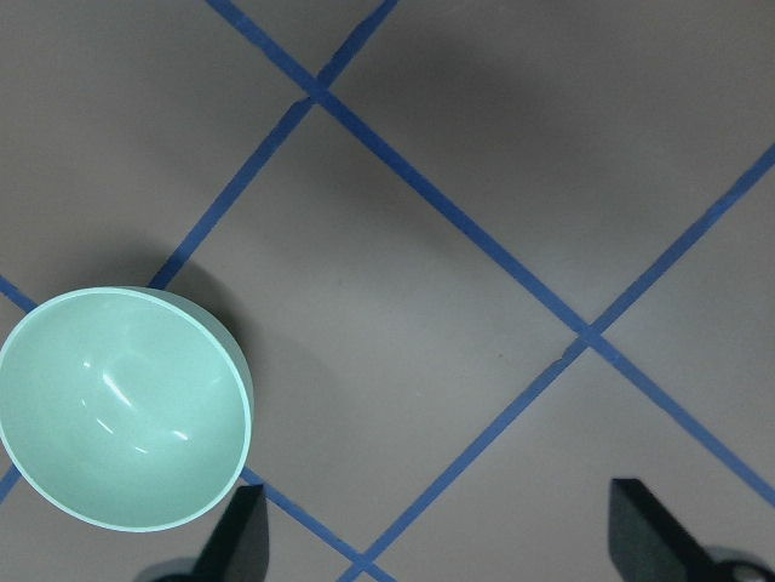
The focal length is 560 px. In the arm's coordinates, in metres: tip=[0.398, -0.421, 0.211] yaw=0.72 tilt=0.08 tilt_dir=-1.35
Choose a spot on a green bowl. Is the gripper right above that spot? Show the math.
Green bowl: at (127, 387)
Going straight down, the gripper lands at: (424, 320)
Offset right in the picture ≈ -0.198 m
Offset up in the picture ≈ -0.039 m
Picture right, in the arm's axes = (cos(yaw), sin(yaw)) = (cos(0.72), sin(0.72)) = (0.752, 0.659)
Picture up, in the arm's axes = (-sin(yaw), cos(yaw)) = (-0.659, 0.752)
Move = offset right × picture right + offset up × picture up = -0.198 × (0.752, 0.659) + (-0.039) × (-0.659, 0.752) = (-0.123, -0.160) m
New position = tip + move = (0.398, -0.421) + (-0.123, -0.160) = (0.275, -0.581) m
Length of the move = √((-0.123)² + (-0.160)²) = 0.202 m
Lined up (within 0.02 m)? 0.202 ≥ 0.02, so no
